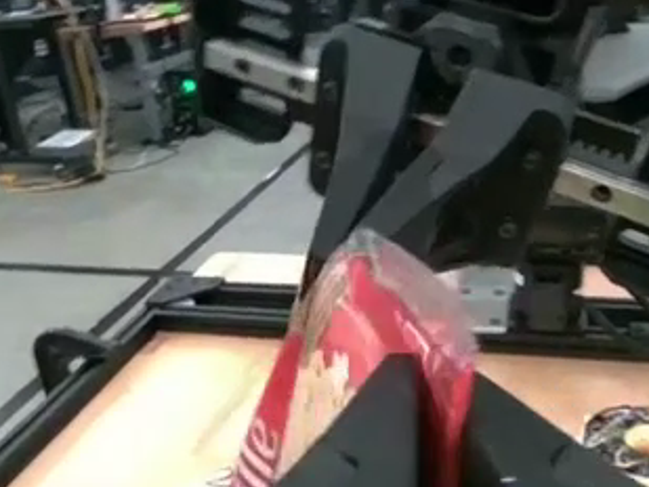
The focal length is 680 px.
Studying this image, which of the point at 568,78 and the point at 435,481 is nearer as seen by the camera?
the point at 435,481

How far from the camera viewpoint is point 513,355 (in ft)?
1.831

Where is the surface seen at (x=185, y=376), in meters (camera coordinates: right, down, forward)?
(-0.116, 0.113, 0.578)

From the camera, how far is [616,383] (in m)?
0.508

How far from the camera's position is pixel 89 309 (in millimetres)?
2563

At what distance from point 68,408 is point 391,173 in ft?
1.454

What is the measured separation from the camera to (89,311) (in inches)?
100.18

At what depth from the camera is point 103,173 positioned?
13.494 feet

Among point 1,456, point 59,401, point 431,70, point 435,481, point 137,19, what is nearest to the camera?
point 435,481

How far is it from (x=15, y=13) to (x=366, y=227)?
4.305 m

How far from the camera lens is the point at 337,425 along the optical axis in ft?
0.258

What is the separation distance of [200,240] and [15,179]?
5.749ft

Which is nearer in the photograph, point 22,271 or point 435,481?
point 435,481

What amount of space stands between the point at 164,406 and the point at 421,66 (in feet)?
1.380

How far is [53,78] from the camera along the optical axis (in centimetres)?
428.7

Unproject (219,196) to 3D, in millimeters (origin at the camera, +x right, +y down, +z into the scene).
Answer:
(-538, -243, 3557)

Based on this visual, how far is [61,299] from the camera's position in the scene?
266.4 centimetres

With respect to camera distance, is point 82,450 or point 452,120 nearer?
point 452,120

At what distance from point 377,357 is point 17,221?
12.306ft

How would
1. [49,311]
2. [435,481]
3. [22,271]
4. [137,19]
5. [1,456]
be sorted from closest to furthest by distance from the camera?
1. [435,481]
2. [1,456]
3. [49,311]
4. [22,271]
5. [137,19]

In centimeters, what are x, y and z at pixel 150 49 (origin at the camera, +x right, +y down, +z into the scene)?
(-114.3, -127.9, 456.0)

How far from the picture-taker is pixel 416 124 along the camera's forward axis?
0.201 m

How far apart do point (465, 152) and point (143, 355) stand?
1.642 ft
